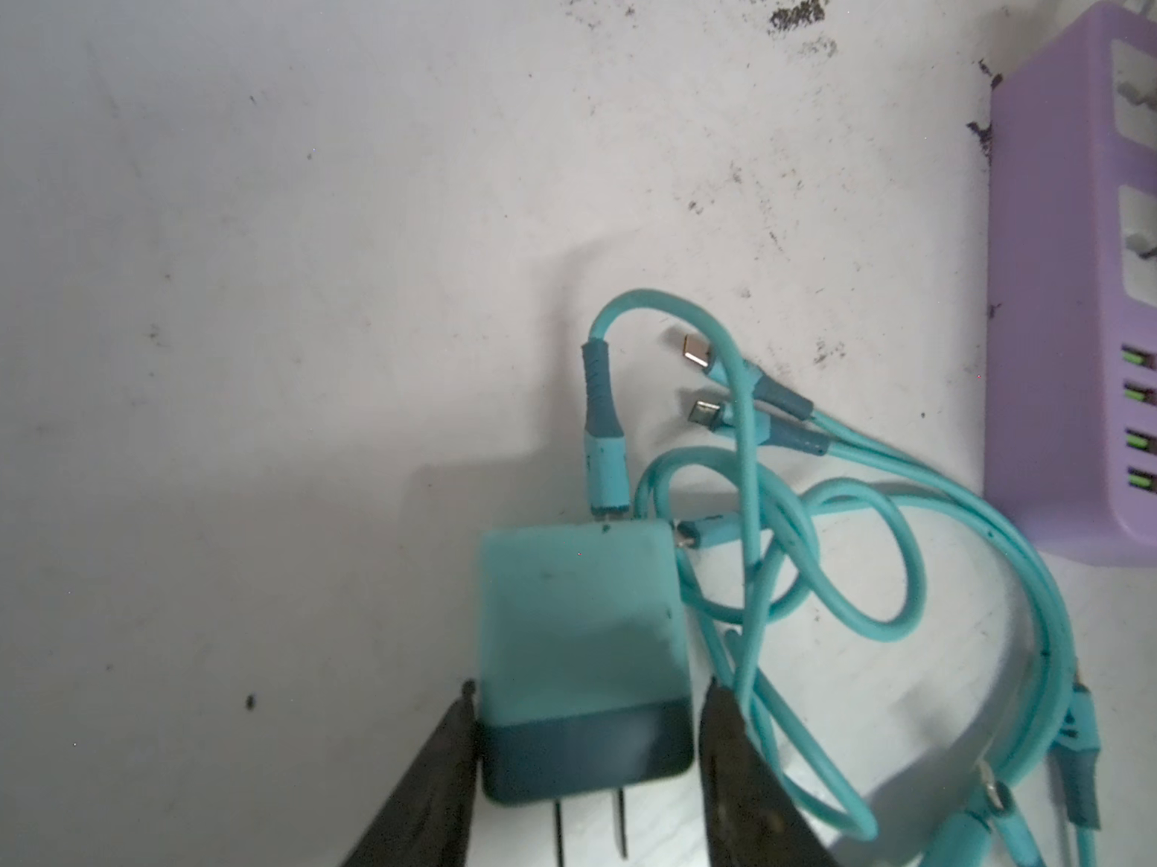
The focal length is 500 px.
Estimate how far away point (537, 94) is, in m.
0.145
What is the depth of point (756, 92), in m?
0.161
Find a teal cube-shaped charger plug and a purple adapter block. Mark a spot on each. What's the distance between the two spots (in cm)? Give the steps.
Teal cube-shaped charger plug: at (584, 693), depth ≈ 8.8 cm
Purple adapter block: at (1111, 504), depth ≈ 12.0 cm
Gap across the image ≈ 12.9 cm
Depth gap = 12.0 - 8.8 = 3.2 cm
Distance = sqrt(gap across the image^2 + depth gap^2) = sqrt(12.9^2 + 3.2^2) = 13.3 cm
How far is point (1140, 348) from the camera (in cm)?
13.0
